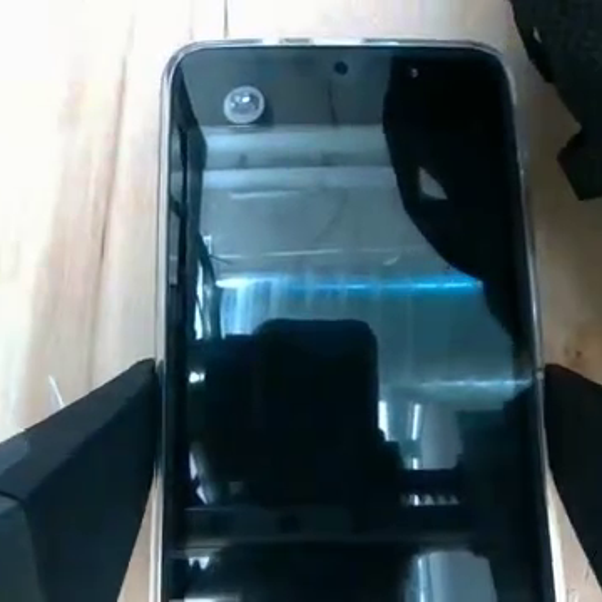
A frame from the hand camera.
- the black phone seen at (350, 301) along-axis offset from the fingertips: 0.6 cm
